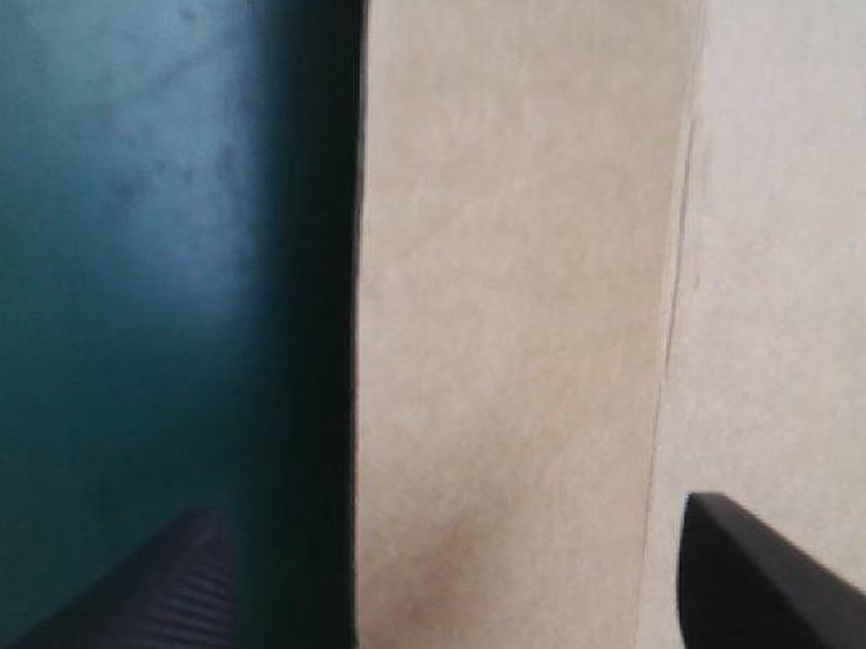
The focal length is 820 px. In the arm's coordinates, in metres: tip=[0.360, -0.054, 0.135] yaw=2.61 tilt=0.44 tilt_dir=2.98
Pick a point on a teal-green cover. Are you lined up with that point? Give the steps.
Teal-green cover: at (89, 237)
Spot straight below the gripper: (341, 444)
Gap right in the picture ≈ -0.043 m
Gap up in the picture ≈ 0.046 m
Picture right, in the arm's axes = (cos(yaw), sin(yaw)) = (cos(2.61), sin(2.61)) = (-0.862, 0.507)
Picture up, in the arm's axes = (-sin(yaw), cos(yaw)) = (-0.507, -0.862)
Move = gap right × picture right + gap up × picture up = -0.043 × (-0.862, 0.507) + 0.046 × (-0.507, -0.862) = (0.014, -0.061) m
New position = tip + move = (0.360, -0.054) + (0.014, -0.061) = (0.374, -0.115) m
Distance to move = √(0.014² + (-0.061)²) = 0.063 m
Lined up (within 0.02 m)? 0.063 ≥ 0.02, so no
